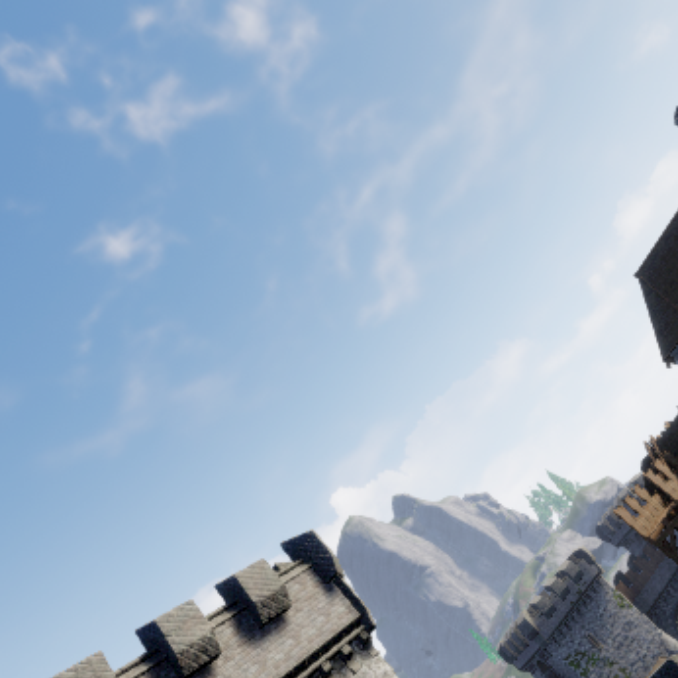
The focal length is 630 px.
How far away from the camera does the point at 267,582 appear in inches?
884

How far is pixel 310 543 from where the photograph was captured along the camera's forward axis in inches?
973

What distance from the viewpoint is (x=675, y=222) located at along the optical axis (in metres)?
44.7

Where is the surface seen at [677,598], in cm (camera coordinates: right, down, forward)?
(3760, 2788, 7182)

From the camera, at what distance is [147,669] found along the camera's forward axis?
19265 millimetres

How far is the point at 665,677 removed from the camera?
24.3 meters

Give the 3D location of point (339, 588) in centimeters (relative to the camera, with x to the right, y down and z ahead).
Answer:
(14, 874, 2405)

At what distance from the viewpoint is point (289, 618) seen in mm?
22354

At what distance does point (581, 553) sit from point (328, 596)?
55.9 m

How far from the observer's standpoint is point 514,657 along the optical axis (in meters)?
72.3

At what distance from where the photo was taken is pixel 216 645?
20.3m

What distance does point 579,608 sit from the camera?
68.1 m

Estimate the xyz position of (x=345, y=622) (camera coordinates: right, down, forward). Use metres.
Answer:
(0.34, 9.48, 23.08)
